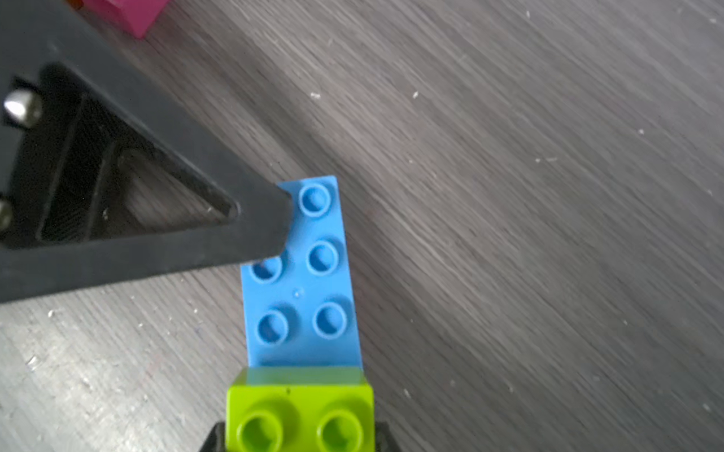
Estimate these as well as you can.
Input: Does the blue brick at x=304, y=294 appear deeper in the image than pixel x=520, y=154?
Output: no
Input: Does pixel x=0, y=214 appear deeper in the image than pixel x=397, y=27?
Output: no
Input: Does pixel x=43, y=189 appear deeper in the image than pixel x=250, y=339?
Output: no
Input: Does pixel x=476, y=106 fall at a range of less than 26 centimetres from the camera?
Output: yes
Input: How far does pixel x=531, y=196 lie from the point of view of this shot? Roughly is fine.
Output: 16 centimetres
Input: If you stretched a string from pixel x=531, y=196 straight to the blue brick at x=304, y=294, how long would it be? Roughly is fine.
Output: 10 centimetres
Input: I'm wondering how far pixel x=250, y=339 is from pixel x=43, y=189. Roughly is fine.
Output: 6 centimetres
